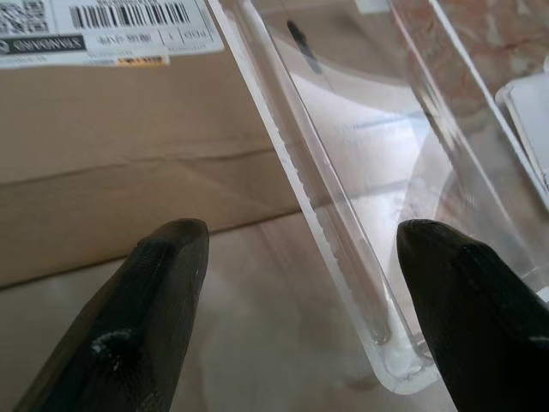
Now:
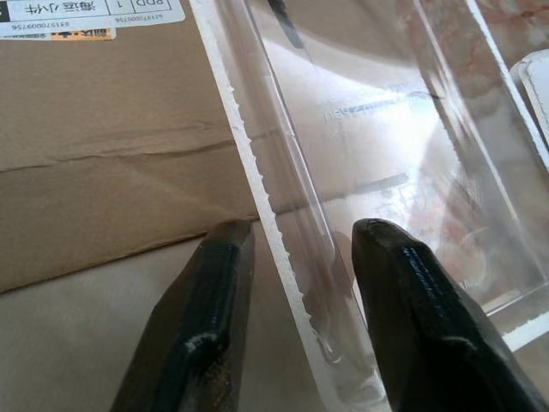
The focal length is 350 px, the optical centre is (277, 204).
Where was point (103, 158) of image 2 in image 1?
[166, 160]
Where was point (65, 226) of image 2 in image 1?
[139, 213]
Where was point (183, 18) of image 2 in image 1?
[222, 47]
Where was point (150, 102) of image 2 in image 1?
[200, 117]
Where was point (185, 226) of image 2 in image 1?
[231, 216]
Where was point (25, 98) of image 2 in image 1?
[103, 111]
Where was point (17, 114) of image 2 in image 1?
[98, 124]
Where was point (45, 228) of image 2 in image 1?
[123, 214]
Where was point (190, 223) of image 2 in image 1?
[234, 214]
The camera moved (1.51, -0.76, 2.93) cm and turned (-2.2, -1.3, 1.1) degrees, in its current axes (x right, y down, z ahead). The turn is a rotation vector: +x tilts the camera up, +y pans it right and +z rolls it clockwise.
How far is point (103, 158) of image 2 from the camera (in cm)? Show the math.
Same point in image 1: (166, 160)
Lens distortion: small
Corrected for the turn = (166, 160) rotated by (2.2, 1.3, -1.1) degrees = (173, 149)
Shift in x = 173 - 103 = 70 px
Pixels from centre = 173 - 277 = -104 px
Depth = (focal length * move right - pixels from centre * move ahead) / shift = (350 * 1.51 - (-104) * 2.93) / 70 = (528.5 - (-304.72)) / 70 = 833.22 / 70 = 11.9 cm
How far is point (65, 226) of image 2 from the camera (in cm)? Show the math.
Same point in image 1: (139, 213)
Lens distortion: small
Corrected for the turn = (139, 213) rotated by (2.2, 1.3, -1.1) degrees = (148, 202)
Shift in x = 148 - 65 = 83 px
Pixels from centre = 148 - 277 = -129 px
Depth = (focal length * move right - pixels from centre * move ahead) / shift = (350 * 1.51 - (-129) * 2.93) / 83 = (528.5 - (-377.97)) / 83 = 906.47 / 83 = 10.9 cm
